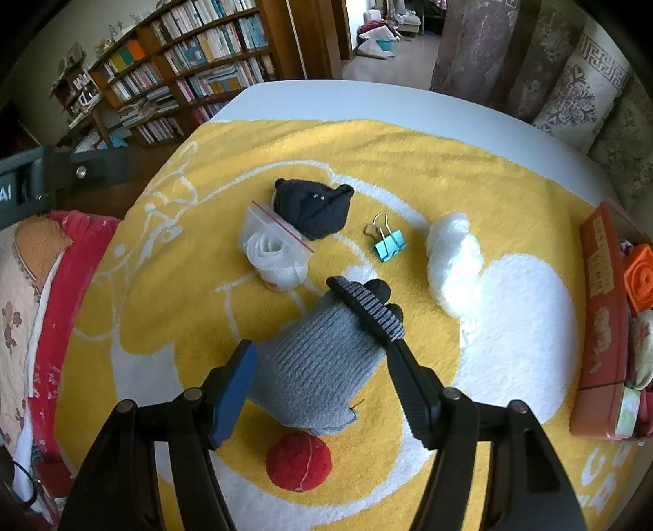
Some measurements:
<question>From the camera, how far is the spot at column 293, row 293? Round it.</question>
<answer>19 cm</answer>
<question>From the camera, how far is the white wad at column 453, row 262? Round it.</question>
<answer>15 cm</answer>
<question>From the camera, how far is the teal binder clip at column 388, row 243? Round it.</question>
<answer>18 cm</answer>
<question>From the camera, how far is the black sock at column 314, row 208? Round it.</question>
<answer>17 cm</answer>
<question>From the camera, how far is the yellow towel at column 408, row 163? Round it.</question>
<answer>23 cm</answer>
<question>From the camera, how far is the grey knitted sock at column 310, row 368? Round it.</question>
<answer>12 cm</answer>
